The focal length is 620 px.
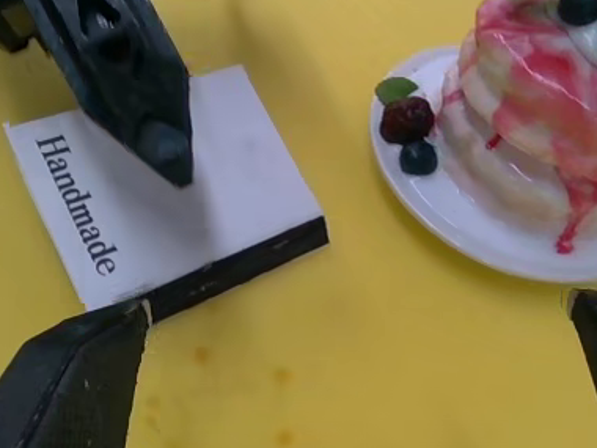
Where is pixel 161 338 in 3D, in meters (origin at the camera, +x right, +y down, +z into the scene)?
(-0.041, 0.035, 0.182)

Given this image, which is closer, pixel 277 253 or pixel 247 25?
pixel 277 253

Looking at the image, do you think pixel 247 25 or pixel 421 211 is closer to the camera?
pixel 421 211

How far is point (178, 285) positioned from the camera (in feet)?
0.618

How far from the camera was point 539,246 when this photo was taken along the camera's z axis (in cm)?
21.3

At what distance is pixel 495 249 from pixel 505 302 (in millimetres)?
19

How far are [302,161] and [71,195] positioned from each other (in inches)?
3.29

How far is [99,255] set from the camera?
18.8 centimetres

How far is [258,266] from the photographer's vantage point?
0.658 ft

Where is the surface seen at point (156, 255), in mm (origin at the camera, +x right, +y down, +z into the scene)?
(-44, 10, 192)

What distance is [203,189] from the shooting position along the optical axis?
0.208 m

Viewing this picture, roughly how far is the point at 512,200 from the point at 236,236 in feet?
0.315

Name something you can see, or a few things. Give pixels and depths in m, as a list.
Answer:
- glossy pink cake (563,135): 0.189 m

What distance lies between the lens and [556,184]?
7.92 inches

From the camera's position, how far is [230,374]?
179 mm

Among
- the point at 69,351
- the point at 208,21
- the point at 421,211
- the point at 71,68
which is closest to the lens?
the point at 69,351

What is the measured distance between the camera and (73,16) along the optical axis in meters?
0.171

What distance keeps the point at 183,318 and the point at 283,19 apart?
6.06 inches
